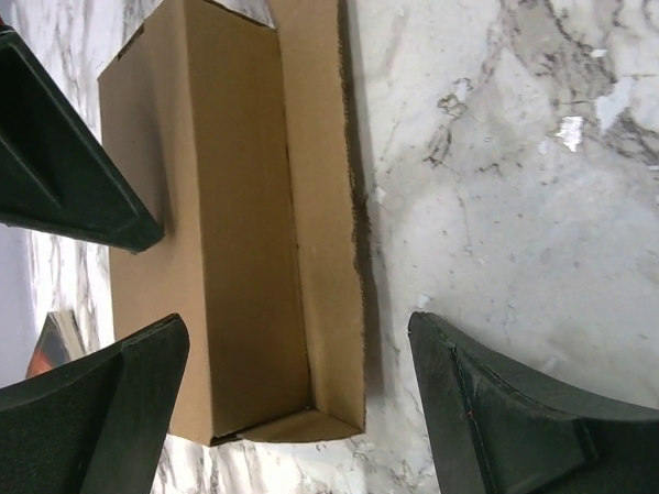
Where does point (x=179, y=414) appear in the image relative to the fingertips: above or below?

below

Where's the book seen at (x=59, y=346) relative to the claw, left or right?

left

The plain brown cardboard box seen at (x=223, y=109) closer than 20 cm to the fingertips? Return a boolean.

true

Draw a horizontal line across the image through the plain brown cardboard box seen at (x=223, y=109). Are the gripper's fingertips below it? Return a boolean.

true

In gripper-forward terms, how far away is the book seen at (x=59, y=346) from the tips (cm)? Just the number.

13.3

